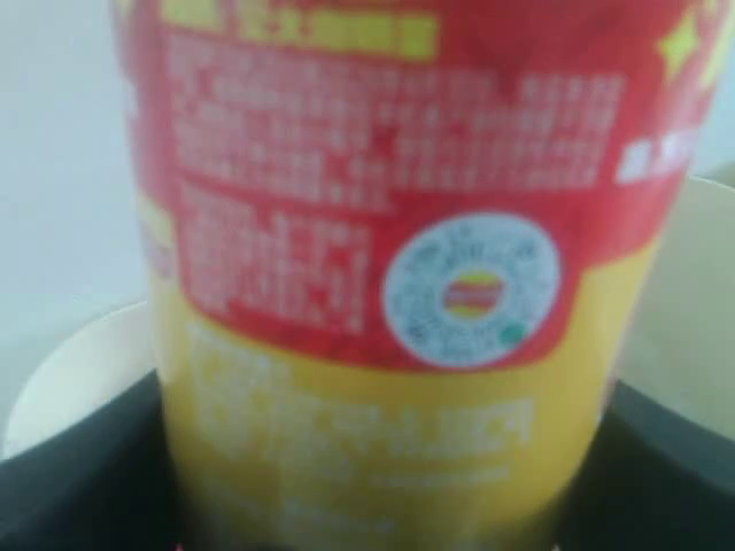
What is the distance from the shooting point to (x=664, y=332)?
14.58 inches

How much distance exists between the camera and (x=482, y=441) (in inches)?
2.66

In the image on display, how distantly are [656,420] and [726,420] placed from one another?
0.33 metres

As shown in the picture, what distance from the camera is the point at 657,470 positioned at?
7.2cm

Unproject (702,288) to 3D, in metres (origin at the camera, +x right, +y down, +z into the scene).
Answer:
(0.191, 0.022, 0.325)

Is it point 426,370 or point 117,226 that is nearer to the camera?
point 426,370

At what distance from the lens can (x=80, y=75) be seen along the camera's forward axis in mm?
188

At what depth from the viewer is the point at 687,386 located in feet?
1.21

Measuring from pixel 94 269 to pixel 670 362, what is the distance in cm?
34.9

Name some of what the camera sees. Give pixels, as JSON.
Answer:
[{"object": "tube", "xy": [379, 287]}]

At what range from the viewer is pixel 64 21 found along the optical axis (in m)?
0.17

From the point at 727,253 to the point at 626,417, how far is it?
27.3 centimetres

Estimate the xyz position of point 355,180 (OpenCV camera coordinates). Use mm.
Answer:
(-1, -7, 55)

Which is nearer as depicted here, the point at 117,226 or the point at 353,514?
the point at 353,514

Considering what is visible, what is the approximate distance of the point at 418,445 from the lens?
6.7 cm

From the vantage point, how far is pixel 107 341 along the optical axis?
262mm

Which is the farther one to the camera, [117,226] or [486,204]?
[117,226]
